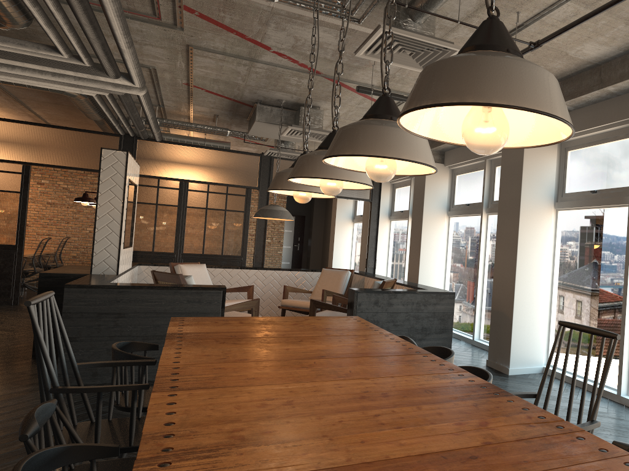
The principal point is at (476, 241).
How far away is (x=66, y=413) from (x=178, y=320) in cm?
115

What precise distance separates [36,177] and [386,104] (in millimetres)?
13143

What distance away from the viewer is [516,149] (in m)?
5.69

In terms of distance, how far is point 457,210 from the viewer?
806 cm

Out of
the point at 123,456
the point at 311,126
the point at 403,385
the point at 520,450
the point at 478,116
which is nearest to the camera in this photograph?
the point at 478,116

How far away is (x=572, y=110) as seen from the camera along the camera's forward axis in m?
5.42

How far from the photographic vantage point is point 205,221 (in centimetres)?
924

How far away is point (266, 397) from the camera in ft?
5.45

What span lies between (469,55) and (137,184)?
684 centimetres

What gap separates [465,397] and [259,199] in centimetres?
792

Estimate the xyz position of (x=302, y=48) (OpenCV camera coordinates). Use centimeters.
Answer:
(-163, -180, 478)

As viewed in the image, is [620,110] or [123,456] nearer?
[123,456]

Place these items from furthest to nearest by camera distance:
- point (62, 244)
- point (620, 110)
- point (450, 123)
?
point (62, 244) > point (620, 110) > point (450, 123)

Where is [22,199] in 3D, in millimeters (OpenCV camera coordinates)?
(-7109, -653, 7996)

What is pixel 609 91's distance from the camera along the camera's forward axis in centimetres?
474

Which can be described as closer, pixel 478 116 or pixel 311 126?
pixel 478 116

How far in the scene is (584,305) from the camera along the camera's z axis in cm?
534

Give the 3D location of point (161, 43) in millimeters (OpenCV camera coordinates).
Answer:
(-3014, -1890, 4885)

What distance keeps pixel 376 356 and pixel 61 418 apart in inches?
45.1

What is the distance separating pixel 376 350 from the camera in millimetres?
2502

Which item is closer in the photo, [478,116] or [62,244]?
[478,116]

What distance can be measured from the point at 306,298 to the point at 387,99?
7.35 metres

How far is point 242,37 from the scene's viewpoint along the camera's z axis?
4.62 metres
